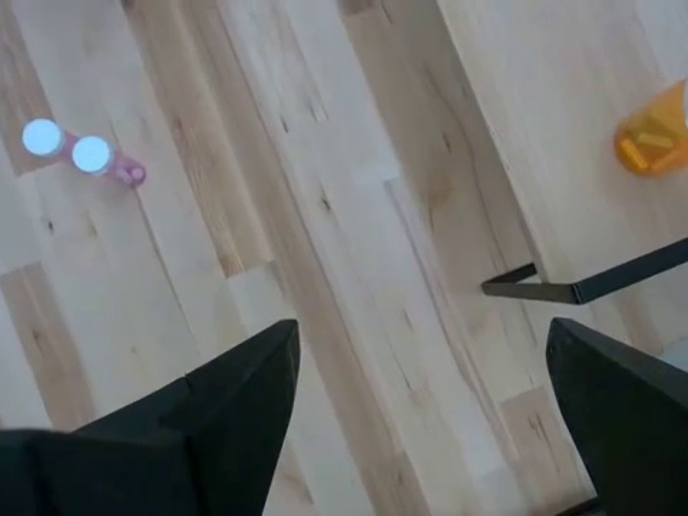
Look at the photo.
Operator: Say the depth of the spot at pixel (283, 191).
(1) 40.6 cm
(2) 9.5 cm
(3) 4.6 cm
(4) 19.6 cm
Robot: (1) 40.6 cm
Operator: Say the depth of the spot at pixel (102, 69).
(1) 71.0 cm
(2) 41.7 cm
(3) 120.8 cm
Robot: (2) 41.7 cm
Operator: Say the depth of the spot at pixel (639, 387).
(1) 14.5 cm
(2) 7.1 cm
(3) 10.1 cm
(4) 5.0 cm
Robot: (2) 7.1 cm
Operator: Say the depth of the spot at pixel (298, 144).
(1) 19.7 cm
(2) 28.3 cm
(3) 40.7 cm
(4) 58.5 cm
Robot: (3) 40.7 cm
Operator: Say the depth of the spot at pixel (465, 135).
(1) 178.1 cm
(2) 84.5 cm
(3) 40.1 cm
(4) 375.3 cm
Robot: (3) 40.1 cm
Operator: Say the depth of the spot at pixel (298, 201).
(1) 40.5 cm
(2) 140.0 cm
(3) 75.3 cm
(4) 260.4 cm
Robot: (1) 40.5 cm
